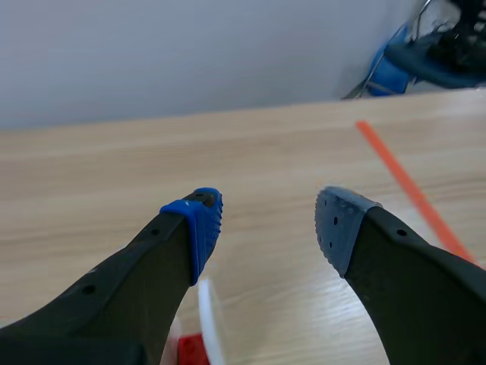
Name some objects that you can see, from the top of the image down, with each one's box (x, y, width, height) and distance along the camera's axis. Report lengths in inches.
1. blue chair: [355, 0, 131, 97]; 53.4 in
2. red tape strip: [356, 121, 119, 141]; 12.7 in

